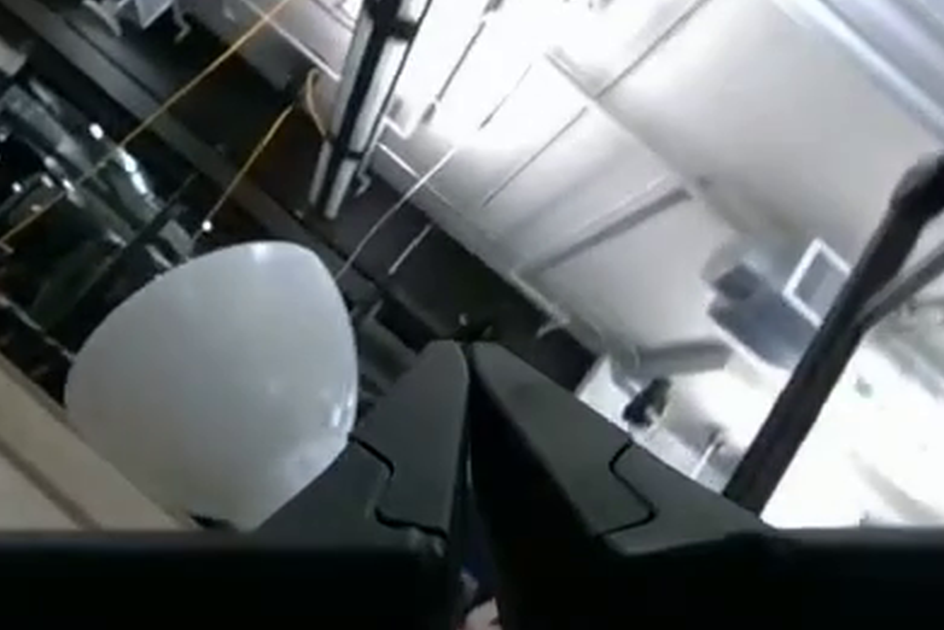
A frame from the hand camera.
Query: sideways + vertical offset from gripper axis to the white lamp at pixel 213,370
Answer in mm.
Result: It's 76 mm to the left and 91 mm down in the gripper's frame.
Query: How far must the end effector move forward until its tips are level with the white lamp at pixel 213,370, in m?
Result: 0.170 m or so.
